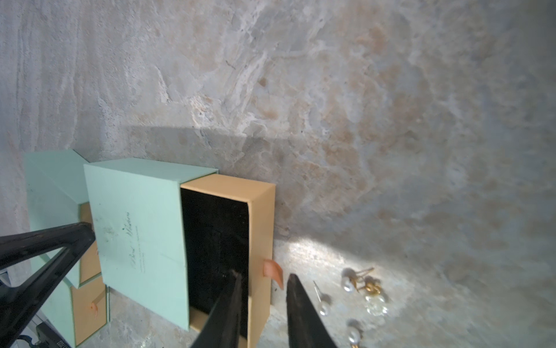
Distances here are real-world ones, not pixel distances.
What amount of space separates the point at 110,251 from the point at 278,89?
162 millimetres

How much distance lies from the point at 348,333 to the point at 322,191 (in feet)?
0.27

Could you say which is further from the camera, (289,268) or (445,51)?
(289,268)

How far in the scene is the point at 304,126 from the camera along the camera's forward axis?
0.349ft

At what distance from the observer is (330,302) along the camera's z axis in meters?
0.12

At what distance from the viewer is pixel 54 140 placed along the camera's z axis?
0.734 feet

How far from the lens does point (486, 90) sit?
0.08 m

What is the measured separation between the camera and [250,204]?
91 mm

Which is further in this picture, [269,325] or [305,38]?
[269,325]

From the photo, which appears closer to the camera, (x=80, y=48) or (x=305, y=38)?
(x=305, y=38)

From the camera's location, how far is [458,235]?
8.7cm

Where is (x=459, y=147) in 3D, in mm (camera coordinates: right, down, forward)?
(82, -10, 82)

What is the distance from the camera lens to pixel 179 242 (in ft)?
0.36

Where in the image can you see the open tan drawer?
(260, 211)

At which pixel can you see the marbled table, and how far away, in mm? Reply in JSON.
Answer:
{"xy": [360, 120], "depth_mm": 95}

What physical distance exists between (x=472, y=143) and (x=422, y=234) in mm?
42

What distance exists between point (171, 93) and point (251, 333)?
153mm

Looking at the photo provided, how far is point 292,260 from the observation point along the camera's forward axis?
124mm

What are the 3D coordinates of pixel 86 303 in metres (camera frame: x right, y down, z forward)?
(-0.197, 0.132, 0.213)
